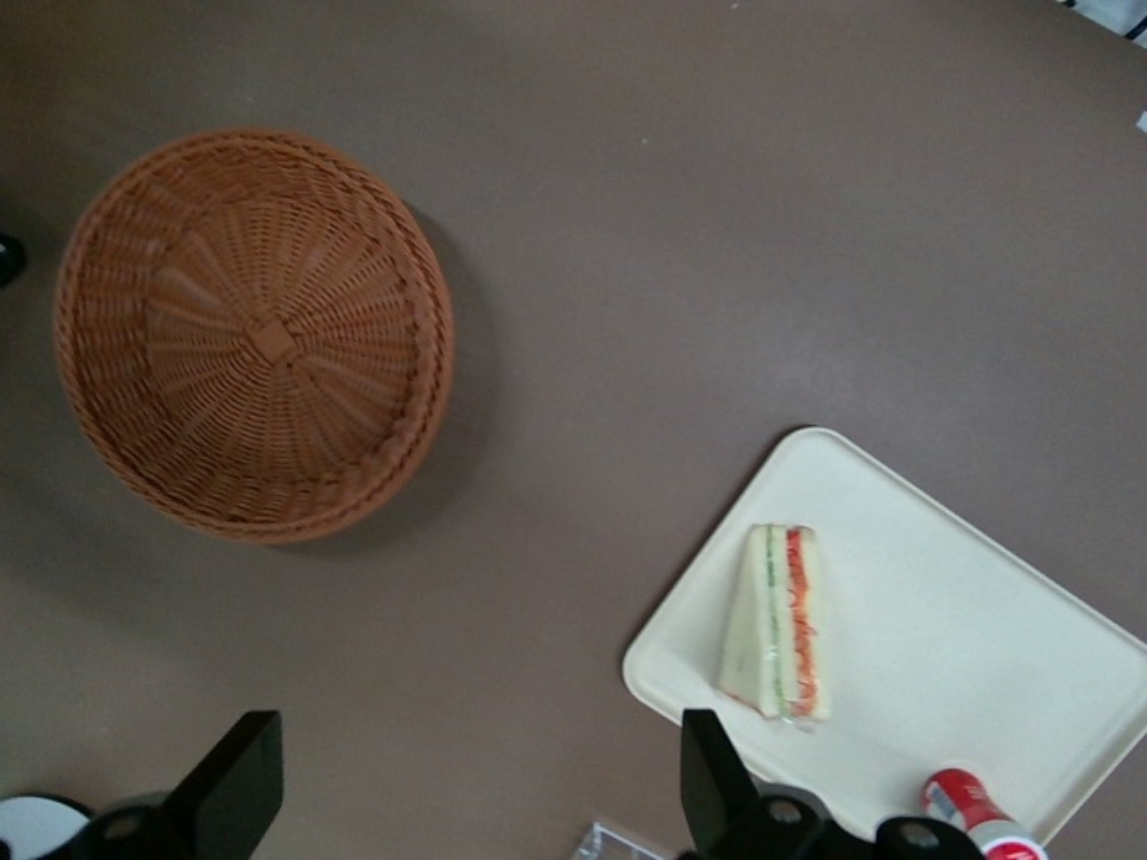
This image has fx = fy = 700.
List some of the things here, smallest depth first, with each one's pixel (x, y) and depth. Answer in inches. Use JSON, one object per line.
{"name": "wrapped sandwich", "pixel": [771, 651], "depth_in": 19.0}
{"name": "brown wicker basket", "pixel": [255, 332], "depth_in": 20.8}
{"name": "red and white can", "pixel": [957, 798], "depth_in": 21.0}
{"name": "white tray", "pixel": [945, 647], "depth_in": 21.7}

